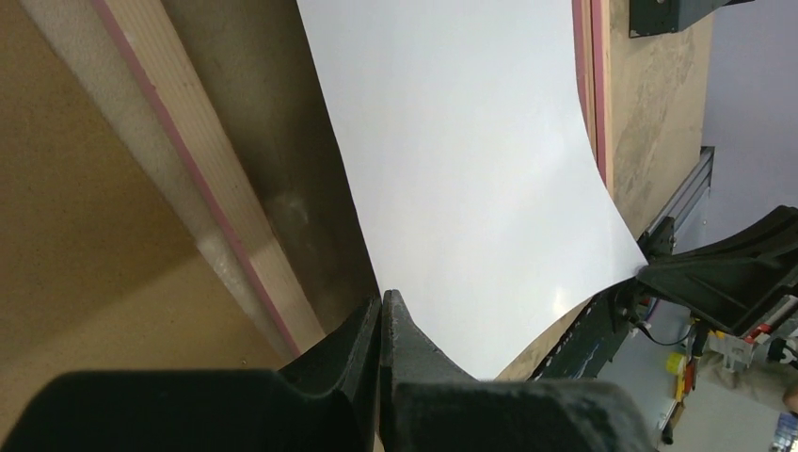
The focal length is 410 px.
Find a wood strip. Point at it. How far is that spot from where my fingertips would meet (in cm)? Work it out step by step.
Where the fingertips would meet: at (383, 298), depth ≈ 14.8 cm
Wood strip: at (136, 23), depth ≈ 12.6 cm
Ahead = object depth - fingertip depth = 12.6 - 14.8 = -2.2 cm
Right of the fingertips ≈ -7.7 cm
Down from the fingertips ≈ -9.0 cm
Straight-line distance = sqrt(ahead^2 + right^2 + down^2) = sqrt((-2.2)^2 + (-7.7)^2 + (-9.0)^2) = 12.0 cm
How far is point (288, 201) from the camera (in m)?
0.19
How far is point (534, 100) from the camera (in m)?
0.31
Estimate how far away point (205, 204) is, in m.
0.17
